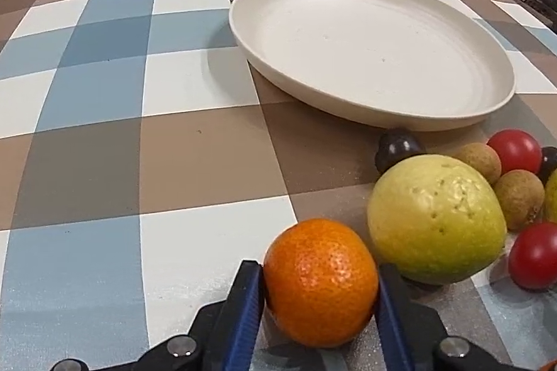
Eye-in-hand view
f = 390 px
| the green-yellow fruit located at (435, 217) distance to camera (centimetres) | 12.1 |
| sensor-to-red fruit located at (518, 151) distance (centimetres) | 17.9 |
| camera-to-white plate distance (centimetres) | 26.4 |
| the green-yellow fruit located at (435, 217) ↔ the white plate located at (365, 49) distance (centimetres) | 17.5 |
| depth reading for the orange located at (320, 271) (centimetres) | 10.3 |
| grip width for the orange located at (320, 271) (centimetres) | 3.2 |
